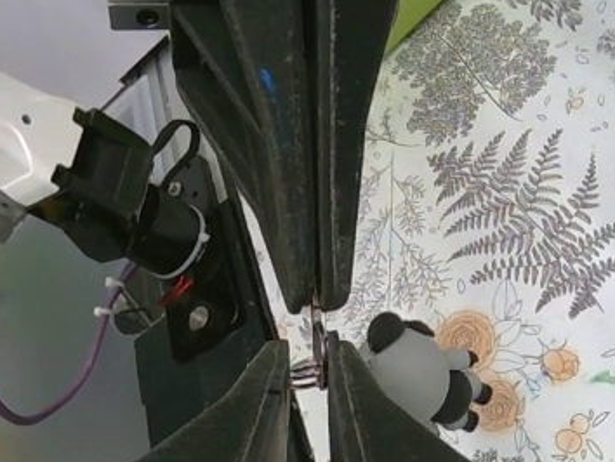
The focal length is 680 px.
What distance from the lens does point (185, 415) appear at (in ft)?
1.614

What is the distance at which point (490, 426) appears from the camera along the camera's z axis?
0.348 m

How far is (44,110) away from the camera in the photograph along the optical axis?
44.8 centimetres

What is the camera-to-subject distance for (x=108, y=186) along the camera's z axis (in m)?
0.468

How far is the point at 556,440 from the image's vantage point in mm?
325

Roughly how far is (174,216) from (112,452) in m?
0.191

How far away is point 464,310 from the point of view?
0.389 m

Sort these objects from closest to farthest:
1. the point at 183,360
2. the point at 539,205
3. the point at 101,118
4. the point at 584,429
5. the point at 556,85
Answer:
the point at 584,429 < the point at 539,205 < the point at 556,85 < the point at 101,118 < the point at 183,360

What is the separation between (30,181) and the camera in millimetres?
440

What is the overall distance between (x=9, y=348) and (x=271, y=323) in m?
0.363

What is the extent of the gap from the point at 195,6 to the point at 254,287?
355 millimetres

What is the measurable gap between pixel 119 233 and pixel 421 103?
23.5cm

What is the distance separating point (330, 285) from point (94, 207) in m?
0.353

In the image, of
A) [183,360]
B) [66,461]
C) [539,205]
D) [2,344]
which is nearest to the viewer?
[539,205]

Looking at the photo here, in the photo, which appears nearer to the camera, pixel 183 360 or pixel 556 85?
pixel 556 85

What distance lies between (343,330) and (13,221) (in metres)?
0.553

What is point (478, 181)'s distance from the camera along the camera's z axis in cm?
42.5

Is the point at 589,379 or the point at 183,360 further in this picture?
the point at 183,360

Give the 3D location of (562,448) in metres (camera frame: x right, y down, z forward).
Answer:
(0.123, 0.105, 0.321)

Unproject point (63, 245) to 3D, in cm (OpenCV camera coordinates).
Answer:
(-25.9, 1.6, 72.7)

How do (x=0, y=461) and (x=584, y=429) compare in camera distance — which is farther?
(x=0, y=461)

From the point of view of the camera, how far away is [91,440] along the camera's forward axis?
549 millimetres

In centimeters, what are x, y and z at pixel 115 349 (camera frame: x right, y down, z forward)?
(-16.5, 10.3, 58.5)
